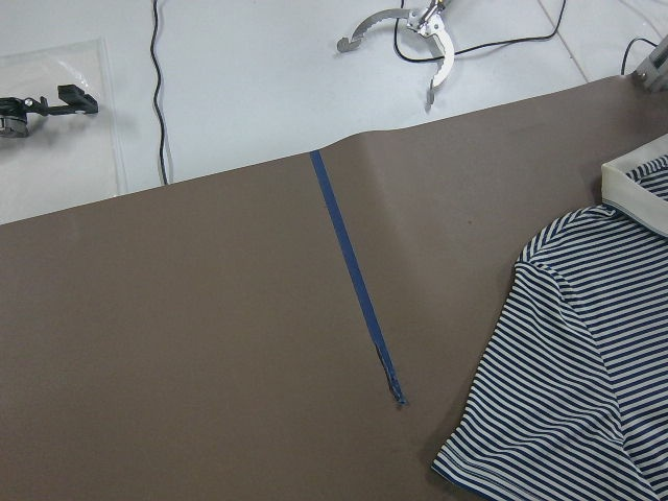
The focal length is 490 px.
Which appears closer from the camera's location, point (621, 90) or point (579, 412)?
point (579, 412)

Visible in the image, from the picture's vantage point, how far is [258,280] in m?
0.433

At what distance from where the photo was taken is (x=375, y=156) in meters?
0.481

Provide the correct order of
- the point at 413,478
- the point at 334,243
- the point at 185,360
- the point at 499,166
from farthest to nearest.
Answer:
the point at 499,166, the point at 334,243, the point at 185,360, the point at 413,478

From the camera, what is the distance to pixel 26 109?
559 mm

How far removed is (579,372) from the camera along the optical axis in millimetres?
416

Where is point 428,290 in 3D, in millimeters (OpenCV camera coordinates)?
(84, 34, 436)

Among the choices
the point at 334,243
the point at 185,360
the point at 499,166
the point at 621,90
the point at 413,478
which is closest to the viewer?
the point at 413,478

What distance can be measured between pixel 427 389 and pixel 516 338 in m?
0.091

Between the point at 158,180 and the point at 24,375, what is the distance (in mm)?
261

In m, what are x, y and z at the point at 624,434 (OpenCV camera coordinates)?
(0.240, 0.150, 0.399)

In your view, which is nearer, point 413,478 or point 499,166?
point 413,478

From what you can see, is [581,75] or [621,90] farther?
[581,75]

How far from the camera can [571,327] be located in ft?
1.394

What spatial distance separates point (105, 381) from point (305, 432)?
16.9 cm

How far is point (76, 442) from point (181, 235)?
188 millimetres

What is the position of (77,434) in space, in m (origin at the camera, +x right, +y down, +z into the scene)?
(-0.203, 0.143, 0.383)

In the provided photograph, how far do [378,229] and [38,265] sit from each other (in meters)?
0.307

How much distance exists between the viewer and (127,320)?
41.6cm

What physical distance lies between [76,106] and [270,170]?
27.0cm

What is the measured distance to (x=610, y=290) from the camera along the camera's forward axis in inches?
17.45

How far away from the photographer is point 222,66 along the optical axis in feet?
2.091

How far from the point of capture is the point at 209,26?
65.9cm
